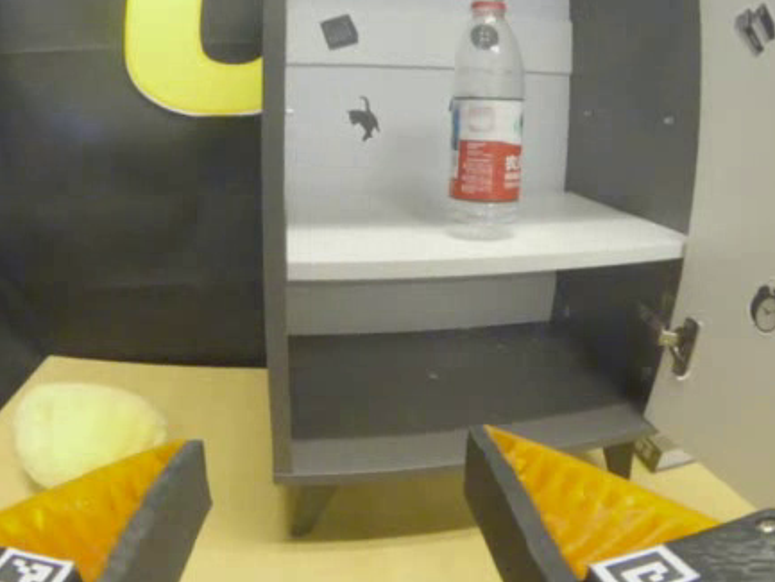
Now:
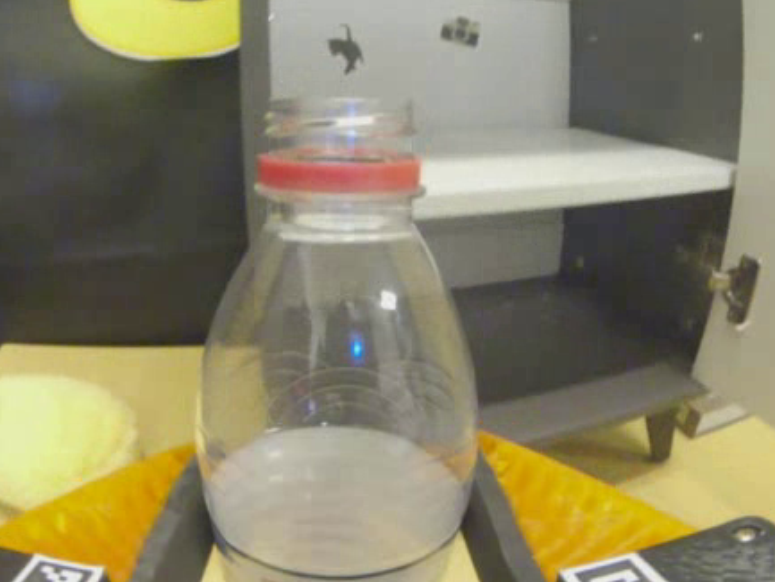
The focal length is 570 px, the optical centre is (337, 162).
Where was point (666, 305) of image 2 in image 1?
[627, 355]
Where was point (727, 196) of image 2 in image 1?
[678, 265]
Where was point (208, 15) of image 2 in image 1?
[247, 77]
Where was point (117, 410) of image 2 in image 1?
[151, 416]
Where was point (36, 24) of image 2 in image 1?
[94, 77]
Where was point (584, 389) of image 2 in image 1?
[554, 421]
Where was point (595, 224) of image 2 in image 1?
[577, 281]
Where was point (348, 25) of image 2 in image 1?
[366, 98]
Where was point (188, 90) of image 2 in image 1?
[228, 143]
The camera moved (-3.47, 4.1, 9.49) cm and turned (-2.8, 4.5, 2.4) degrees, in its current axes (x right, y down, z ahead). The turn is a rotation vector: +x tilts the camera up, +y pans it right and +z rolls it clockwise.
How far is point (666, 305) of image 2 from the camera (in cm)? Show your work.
Same point in image 1: (627, 355)
Lens distortion: too large to triangulate
Estimated depth ≈ 47.2 cm
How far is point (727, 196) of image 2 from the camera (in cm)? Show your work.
Same point in image 1: (678, 265)
Lens distortion: too large to triangulate
Estimated depth ≈ 39.5 cm
